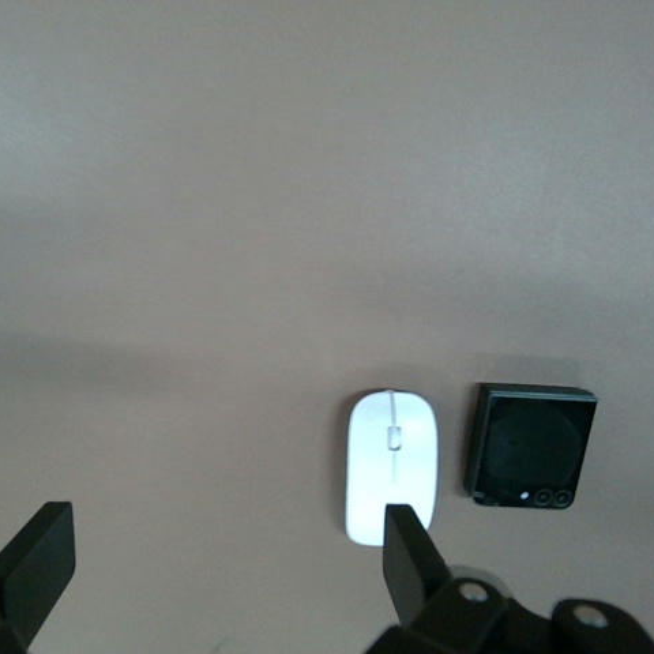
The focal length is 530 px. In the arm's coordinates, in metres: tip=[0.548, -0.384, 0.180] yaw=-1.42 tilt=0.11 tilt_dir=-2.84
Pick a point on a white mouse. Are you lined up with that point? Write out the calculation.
White mouse: at (391, 425)
Going straight down, the gripper lands at: (241, 372)
Offset right in the picture ≈ 0.095 m
Offset up in the picture ≈ -0.032 m
Picture right, in the arm's axes = (cos(yaw), sin(yaw)) = (cos(-1.42), sin(-1.42)) = (0.150, -0.989)
Picture up, in the arm's axes = (-sin(yaw), cos(yaw)) = (0.989, 0.150)
Move = offset right × picture right + offset up × picture up = 0.095 × (0.150, -0.989) + (-0.032) × (0.989, 0.150) = (-0.017, -0.099) m
Target = tip + move = (0.548, -0.384) + (-0.017, -0.099) = (0.531, -0.483) m
Distance to move = √((-0.017)² + (-0.099)²) = 0.100 m
Lined up (within 0.02 m)? 0.100 ≥ 0.02, so no
